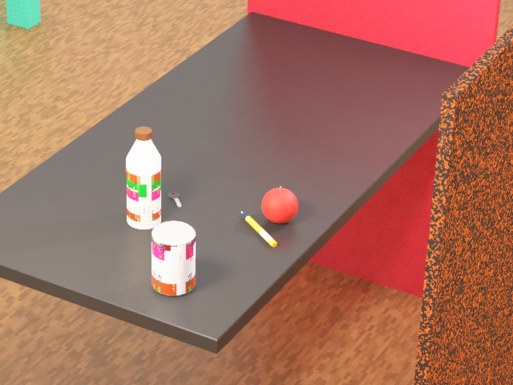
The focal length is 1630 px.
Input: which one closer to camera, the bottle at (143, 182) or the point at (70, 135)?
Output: The bottle at (143, 182).
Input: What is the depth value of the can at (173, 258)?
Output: Approximately 2.74m.
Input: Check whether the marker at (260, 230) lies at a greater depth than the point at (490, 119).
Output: Yep.
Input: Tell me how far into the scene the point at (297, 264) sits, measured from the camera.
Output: Approximately 2.90m.
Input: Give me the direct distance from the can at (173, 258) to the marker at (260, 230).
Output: Approximately 0.26m.
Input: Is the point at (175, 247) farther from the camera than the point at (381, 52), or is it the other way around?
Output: The point at (381, 52).
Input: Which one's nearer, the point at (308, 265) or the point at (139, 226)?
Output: The point at (139, 226).
